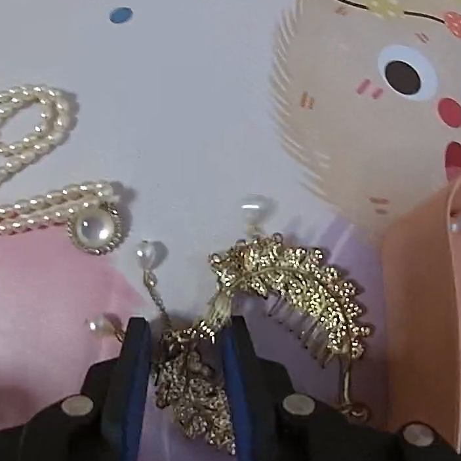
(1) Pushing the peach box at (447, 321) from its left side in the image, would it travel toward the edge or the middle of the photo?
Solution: The edge
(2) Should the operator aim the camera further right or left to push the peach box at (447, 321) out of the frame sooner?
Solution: Left
